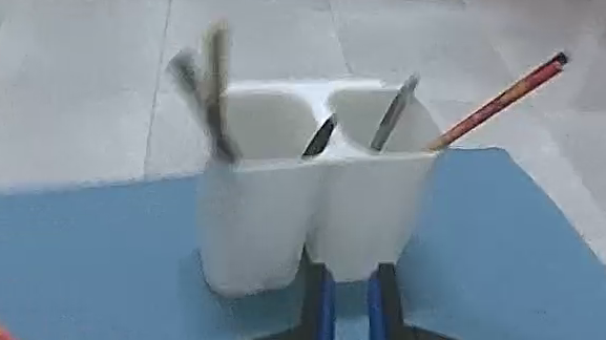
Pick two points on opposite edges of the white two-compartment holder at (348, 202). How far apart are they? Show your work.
Physical size: about 13.8 cm
Edge pixels: (200, 189), (426, 183)
Apparent size = sqrt((426 - 200)^2 + (189 - 183)^2) = 226 px
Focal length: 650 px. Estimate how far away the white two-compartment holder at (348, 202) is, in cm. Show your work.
Distance from the camera = focal length * physical size / apparent size = 650 * 13.8 / 226 = 39.7 cm
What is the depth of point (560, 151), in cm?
155.6
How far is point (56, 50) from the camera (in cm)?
155.4
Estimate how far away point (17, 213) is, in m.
0.434
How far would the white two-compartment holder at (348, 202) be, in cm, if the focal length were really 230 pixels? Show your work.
Distance from the camera = focal length * physical size / apparent size = 230 * 13.8 / 226 = 14.0 cm
